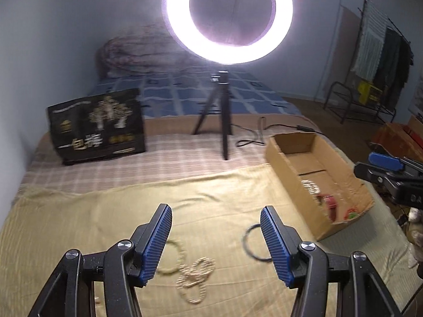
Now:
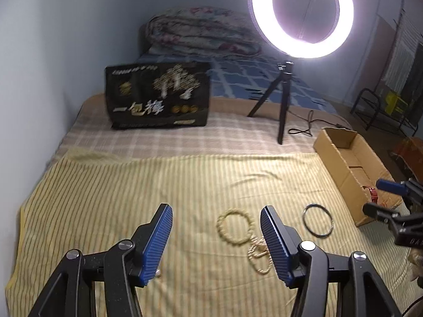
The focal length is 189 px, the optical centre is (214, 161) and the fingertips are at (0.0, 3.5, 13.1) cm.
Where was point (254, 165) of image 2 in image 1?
[190, 189]
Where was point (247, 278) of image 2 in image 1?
[178, 308]
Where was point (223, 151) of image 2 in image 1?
[159, 177]
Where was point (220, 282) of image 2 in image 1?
[151, 311]
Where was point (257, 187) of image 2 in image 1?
[192, 213]
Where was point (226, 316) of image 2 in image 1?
out of view
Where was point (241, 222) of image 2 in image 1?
[172, 251]
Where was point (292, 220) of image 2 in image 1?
[229, 245]
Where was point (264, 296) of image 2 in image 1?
out of view
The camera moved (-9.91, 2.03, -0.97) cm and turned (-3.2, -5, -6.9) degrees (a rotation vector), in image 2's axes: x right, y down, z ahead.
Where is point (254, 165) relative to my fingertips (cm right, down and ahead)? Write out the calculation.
In image 1: (190, 189)
Lens distortion: small
Without the rotation = (190, 189) rotated by (3.2, 5, 6.9) degrees = (204, 176)
Disparity in x = 204 − 254 = -50 px
Pixels from centre = 204 − 214 = -10 px
Depth = (focal length × move right − pixels from centre × move ahead) / disparity = (189 × (-9.91) − (-10) × (-0.97)) / (-50) = (-1872.99 − 9.7) / (-50) = -1882.69 / (-50) = 37.7 cm
Right of the camera ≈ 8.1 cm
Down from the camera ≈ 0.9 cm
From the fingertips = (right, down, depth) − fingertips = (8.1, 0.9, 37.7) − (0.0, 3.5, 13.1) = (8.1, -2.6, 24.6) cm
Between the fingers? no
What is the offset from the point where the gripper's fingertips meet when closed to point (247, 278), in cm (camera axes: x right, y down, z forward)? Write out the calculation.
In image 1: (178, 308)
Lens distortion: too large to triangulate
Estimated depth ≈ 21.7 cm
Right of the camera ≈ 4.5 cm
Down from the camera ≈ 16.0 cm
From the fingertips = (right, down, depth) − fingertips = (4.5, 16.0, 21.7) − (0.0, 3.5, 13.1) = (4.5, 12.5, 8.6) cm
Between the fingers? no
